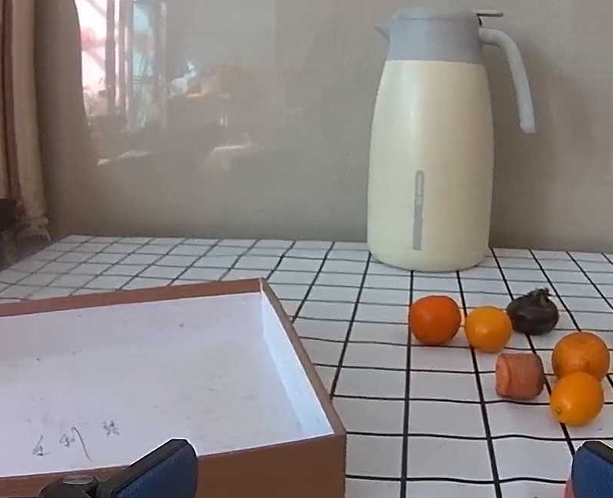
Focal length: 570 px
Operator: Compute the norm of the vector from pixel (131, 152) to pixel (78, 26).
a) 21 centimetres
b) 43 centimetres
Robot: a)
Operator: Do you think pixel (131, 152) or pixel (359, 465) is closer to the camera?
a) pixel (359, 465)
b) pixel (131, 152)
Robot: a)
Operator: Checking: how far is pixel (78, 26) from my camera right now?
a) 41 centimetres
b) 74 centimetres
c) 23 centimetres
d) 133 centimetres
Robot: b)
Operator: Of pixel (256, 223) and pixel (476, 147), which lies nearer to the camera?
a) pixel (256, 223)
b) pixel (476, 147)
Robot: b)
